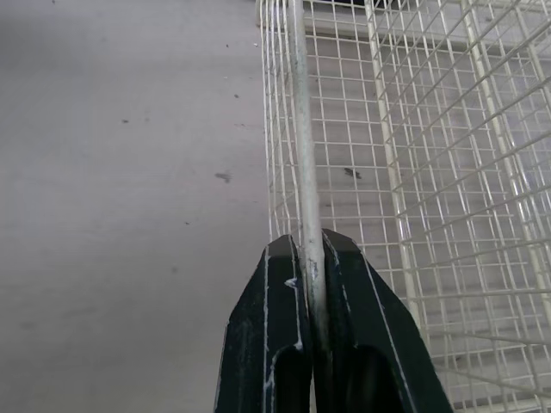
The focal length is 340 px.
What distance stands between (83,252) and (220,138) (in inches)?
3.26

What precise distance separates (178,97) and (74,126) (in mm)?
52

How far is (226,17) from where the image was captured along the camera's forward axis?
19.4cm

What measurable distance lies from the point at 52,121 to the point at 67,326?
96 mm

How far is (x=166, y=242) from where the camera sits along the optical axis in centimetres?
15.5

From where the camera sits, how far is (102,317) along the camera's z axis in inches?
5.61

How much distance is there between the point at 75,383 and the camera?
0.439 ft

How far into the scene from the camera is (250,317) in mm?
63

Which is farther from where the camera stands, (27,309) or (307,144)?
(27,309)

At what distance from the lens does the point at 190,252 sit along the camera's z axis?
0.15m

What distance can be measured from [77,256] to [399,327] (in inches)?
5.47

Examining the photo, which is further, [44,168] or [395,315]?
[44,168]

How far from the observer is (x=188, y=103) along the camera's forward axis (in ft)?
0.58

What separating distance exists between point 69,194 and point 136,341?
0.07 meters

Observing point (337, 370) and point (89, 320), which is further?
point (89, 320)

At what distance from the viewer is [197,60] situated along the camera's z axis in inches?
7.22

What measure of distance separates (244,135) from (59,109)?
0.09 meters

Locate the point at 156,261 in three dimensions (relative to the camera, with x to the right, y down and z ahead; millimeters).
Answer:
(-53, 24, 152)

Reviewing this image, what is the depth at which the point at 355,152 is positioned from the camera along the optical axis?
0.617ft

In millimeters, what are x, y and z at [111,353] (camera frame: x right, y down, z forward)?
(-67, 60, 139)

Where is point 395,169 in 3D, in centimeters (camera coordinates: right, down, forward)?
(6.6, -2.1, 18.5)
